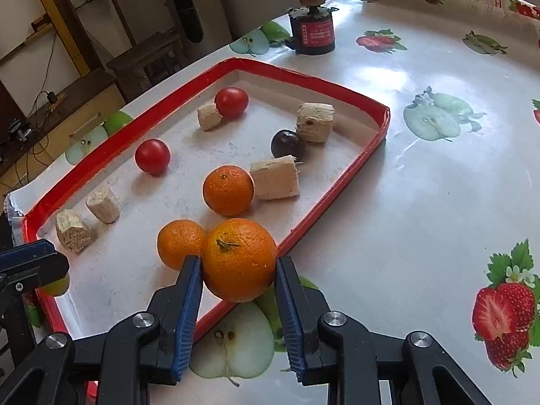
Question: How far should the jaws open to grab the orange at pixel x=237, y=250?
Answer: 3.0 centimetres

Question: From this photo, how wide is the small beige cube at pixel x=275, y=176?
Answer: 3.1 centimetres

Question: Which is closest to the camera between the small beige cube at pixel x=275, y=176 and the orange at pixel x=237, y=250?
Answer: the orange

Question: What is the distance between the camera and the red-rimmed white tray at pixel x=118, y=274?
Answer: 20.8 centimetres

